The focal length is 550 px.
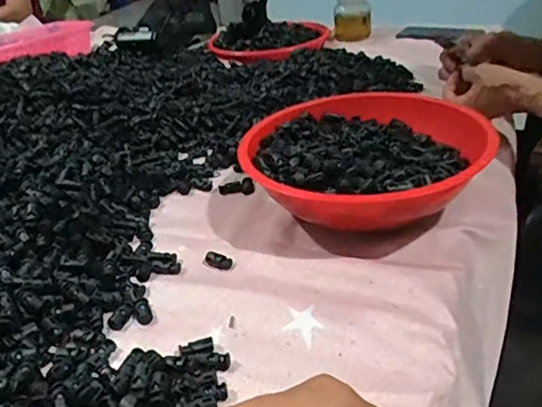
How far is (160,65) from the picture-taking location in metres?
1.038

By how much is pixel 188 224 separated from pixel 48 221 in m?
0.142

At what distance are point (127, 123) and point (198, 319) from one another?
0.372m

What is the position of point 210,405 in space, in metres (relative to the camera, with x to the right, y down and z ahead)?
(-0.042, 0.139, 0.379)

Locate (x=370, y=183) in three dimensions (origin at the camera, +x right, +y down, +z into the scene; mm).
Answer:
(88, -17, 489)

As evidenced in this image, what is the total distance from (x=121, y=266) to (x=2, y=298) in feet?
0.351

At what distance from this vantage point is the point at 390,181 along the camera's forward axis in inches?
19.25

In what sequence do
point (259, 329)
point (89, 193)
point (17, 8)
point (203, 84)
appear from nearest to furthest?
point (259, 329)
point (89, 193)
point (203, 84)
point (17, 8)

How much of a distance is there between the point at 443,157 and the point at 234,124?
305 millimetres

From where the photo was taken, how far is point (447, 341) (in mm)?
416

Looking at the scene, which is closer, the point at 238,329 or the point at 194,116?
the point at 238,329

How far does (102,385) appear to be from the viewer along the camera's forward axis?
390 mm

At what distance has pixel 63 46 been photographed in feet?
3.699

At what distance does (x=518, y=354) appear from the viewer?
104.4 cm

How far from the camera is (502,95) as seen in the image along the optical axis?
0.634 meters

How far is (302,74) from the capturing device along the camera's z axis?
0.783 m

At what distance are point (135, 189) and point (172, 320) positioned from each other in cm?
20.8

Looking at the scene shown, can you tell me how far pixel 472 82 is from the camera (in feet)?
2.198

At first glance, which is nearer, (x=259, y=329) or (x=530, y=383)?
(x=259, y=329)

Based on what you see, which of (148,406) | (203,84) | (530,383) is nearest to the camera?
(148,406)

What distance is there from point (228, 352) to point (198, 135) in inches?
15.96

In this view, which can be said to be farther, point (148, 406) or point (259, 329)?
point (259, 329)

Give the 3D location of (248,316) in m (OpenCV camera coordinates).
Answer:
(-0.018, 0.094, 0.456)
